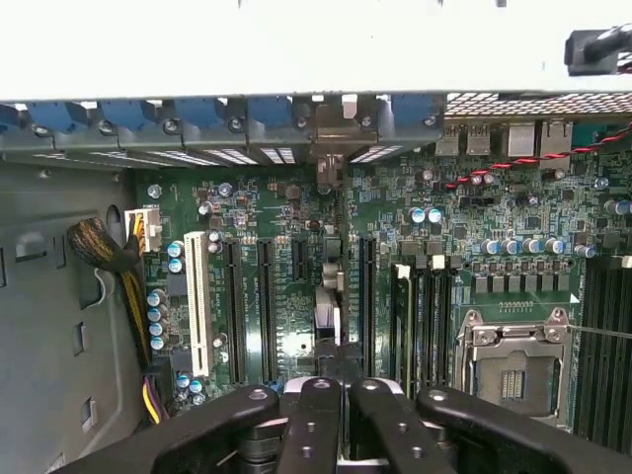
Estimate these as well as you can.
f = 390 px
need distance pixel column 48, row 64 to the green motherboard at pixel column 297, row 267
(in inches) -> 6.6
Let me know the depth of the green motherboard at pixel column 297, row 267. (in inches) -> 9.2
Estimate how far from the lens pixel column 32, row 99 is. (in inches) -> 3.2
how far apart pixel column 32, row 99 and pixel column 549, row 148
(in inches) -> 8.8
